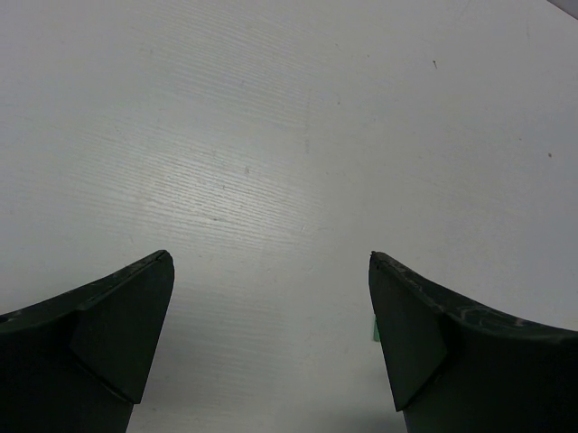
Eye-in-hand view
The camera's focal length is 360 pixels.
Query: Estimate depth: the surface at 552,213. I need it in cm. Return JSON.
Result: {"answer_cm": 44.8}
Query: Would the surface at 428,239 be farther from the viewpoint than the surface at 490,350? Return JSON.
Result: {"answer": true}
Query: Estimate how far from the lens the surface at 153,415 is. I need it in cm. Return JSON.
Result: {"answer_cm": 27.2}
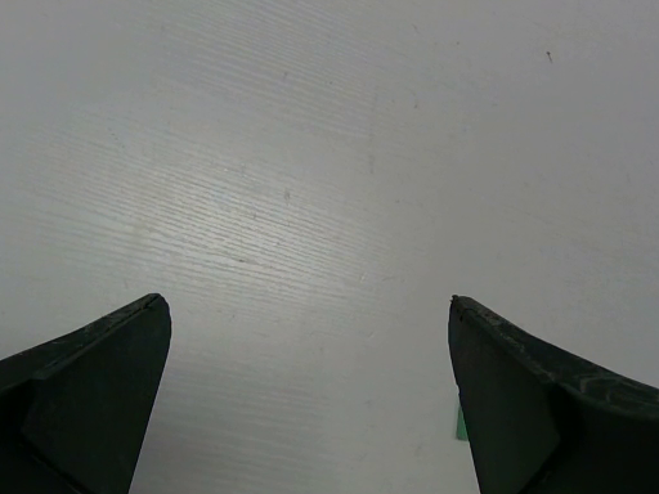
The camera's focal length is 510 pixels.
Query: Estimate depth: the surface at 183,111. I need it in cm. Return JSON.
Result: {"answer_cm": 30.7}
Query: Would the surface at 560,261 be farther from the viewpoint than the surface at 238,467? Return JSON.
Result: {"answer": true}
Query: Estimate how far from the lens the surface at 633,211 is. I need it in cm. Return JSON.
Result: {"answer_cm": 43.1}
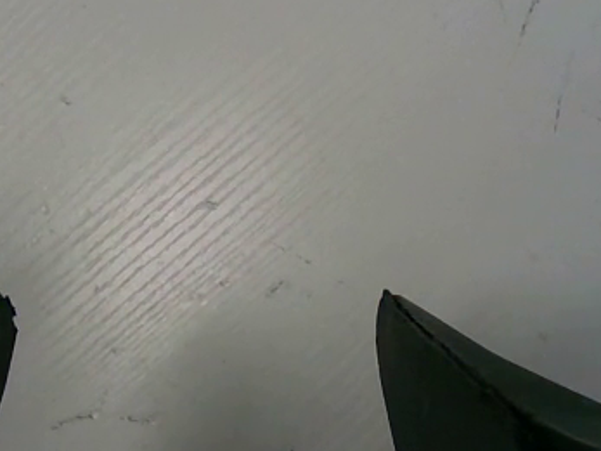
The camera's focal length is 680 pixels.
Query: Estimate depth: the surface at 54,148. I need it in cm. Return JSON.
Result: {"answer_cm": 23.5}
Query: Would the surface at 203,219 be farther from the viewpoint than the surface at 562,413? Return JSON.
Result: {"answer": true}
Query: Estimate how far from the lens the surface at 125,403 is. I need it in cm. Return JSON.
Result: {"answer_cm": 22.4}
